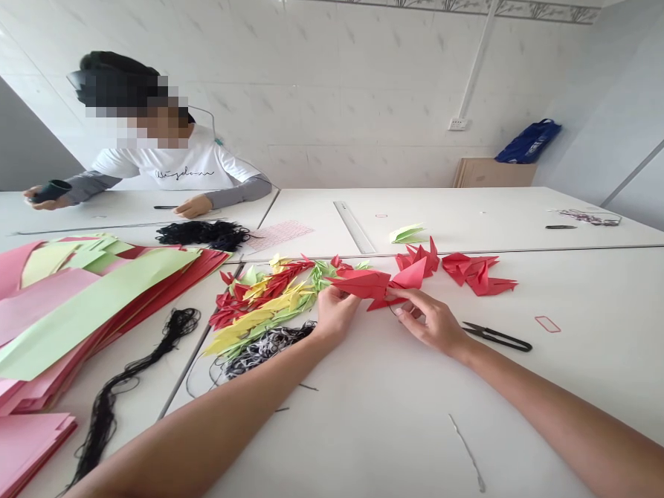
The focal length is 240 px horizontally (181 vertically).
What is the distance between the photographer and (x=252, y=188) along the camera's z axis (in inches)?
36.16

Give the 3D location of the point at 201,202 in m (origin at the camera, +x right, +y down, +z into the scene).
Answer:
(-0.388, -0.188, 0.795)

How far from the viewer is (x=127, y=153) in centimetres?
95.0

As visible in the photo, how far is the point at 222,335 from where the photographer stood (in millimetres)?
370

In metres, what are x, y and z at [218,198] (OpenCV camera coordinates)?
(-0.359, -0.219, 0.837)

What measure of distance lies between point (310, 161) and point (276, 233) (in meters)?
1.444

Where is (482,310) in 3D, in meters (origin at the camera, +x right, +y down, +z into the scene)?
(0.277, 0.150, 0.393)

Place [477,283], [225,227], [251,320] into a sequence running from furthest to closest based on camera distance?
[225,227], [477,283], [251,320]

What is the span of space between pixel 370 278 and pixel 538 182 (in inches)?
85.22

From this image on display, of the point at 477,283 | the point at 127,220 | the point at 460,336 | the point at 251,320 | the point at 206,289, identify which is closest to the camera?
the point at 460,336

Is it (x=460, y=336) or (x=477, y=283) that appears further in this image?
(x=477, y=283)

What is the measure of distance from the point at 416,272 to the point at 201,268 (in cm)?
45.1

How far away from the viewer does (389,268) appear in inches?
20.95

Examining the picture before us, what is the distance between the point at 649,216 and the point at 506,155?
106.2 cm

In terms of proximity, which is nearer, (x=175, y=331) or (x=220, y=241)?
(x=175, y=331)

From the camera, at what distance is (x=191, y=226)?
2.125ft

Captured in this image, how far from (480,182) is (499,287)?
5.942 ft

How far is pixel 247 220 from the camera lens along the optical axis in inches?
30.04

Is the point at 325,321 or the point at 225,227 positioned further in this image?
the point at 225,227

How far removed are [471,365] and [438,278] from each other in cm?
23.3

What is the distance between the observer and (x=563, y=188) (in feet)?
4.485

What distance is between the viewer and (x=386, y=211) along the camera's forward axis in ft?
2.615

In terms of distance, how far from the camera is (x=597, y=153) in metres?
1.112
